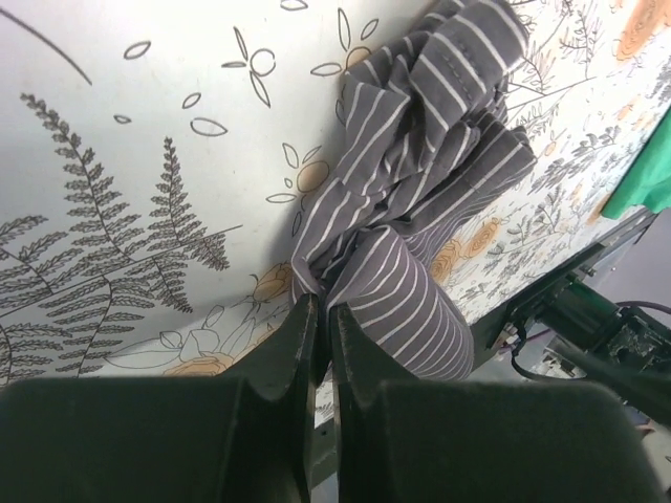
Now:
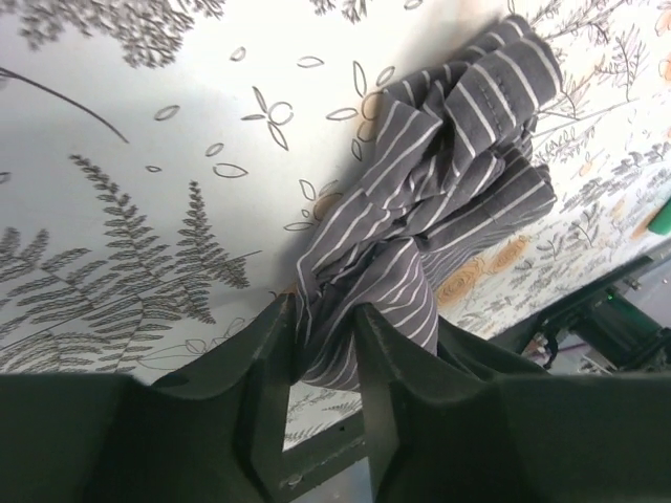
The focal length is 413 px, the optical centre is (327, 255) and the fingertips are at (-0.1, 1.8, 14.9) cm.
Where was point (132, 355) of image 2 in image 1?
[98, 352]
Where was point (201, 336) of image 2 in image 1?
[177, 328]
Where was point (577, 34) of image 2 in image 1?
[545, 2]
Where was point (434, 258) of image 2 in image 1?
[423, 236]
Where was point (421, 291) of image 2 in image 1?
[410, 275]
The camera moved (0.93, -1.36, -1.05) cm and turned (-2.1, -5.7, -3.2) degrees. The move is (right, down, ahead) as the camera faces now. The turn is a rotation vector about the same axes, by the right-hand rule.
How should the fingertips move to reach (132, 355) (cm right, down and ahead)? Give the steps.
Same point in image 1: (98, 352)
Lens distortion: small
Corrected for the turn = (98, 352) rotated by (2.1, 5.7, 3.2) degrees = (146, 321)
Disparity in y = 321 - 355 = -34 px
Pixels from centre = 321 - 255 = 66 px
Depth = (focal length * move down - pixels from centre * move ahead) / disparity = (413 * (-1.36) - 66 * (-1.05)) / (-34) = (-561.68 - (-69.3)) / (-34) = -492.38 / (-34) = 14.5 cm
Right of the camera = (x - centre x) * depth / focal length = (132 - 327) * 14.5 / 413 = -6.8 cm
Down from the camera = (y - centre y) * depth / focal length = (355 - 255) * 14.5 / 413 = 3.5 cm
Offset = (right, down, depth) - fingertips = (-6.8, 3.5, 14.5) - (-0.1, 1.8, 14.9) = (-6.7, 1.7, -0.4) cm
Would closing now pinch that exact spot? no
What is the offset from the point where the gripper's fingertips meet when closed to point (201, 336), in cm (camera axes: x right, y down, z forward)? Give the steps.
Same point in image 1: (177, 328)
Lens distortion: small
Corrected for the turn = (177, 328) rotated by (2.1, 5.7, 3.2) degrees = (219, 303)
Disparity in y = 303 - 336 = -33 px
Pixels from centre = 303 - 255 = 48 px
Depth = (focal length * move down - pixels from centre * move ahead) / disparity = (413 * (-1.36) - 48 * (-1.05)) / (-33) = (-561.68 - (-50.4)) / (-33) = -511.28 / (-33) = 15.5 cm
Right of the camera = (x - centre x) * depth / focal length = (201 - 327) * 15.5 / 413 = -4.7 cm
Down from the camera = (y - centre y) * depth / focal length = (336 - 255) * 15.5 / 413 = 3.0 cm
Offset = (right, down, depth) - fingertips = (-4.7, 3.0, 15.5) - (-0.1, 1.8, 14.9) = (-4.6, 1.2, 0.6) cm
Would closing now pinch that exact spot? maybe
